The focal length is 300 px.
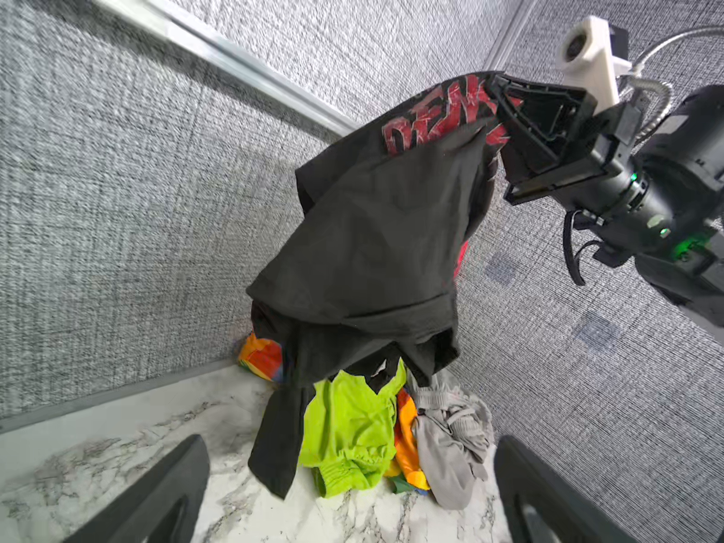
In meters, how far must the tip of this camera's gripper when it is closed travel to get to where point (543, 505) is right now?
0.05

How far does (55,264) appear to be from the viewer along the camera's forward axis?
1.121 feet

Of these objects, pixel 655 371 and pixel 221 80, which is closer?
pixel 221 80

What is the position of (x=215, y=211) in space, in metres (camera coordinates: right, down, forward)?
(-0.228, -0.086, 0.460)

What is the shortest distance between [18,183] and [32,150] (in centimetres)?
3.6

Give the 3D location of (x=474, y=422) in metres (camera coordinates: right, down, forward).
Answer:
(0.224, 0.284, 0.617)

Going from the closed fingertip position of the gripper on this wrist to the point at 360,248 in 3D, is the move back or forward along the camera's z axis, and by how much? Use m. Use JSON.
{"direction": "forward", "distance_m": 0.098}

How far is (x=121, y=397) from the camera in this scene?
0.43 metres

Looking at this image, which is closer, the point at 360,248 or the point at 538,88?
the point at 360,248

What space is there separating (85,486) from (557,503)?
48.3 cm

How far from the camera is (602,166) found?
0.725 feet

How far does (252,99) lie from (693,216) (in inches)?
19.19

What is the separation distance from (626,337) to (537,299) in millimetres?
179

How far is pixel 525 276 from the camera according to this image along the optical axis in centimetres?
79.0

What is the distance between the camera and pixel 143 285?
16.90 inches

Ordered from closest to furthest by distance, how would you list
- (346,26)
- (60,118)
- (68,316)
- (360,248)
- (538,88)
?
(360,248) → (538,88) → (60,118) → (68,316) → (346,26)

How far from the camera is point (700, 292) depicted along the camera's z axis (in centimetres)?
25.9

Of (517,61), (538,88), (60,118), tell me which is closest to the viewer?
(538,88)

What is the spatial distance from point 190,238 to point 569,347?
835 mm

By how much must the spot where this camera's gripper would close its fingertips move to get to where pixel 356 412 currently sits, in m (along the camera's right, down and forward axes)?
(-0.005, 0.182, 0.442)

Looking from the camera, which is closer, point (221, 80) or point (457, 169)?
point (457, 169)

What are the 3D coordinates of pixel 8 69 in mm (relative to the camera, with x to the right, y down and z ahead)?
(-309, -165, 252)

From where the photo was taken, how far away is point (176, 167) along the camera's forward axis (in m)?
0.39

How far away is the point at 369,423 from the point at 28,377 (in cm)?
48.3

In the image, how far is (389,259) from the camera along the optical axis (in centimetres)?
18.5

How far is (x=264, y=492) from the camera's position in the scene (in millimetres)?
412

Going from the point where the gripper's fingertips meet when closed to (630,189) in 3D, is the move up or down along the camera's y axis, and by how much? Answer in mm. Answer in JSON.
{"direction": "up", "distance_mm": 113}
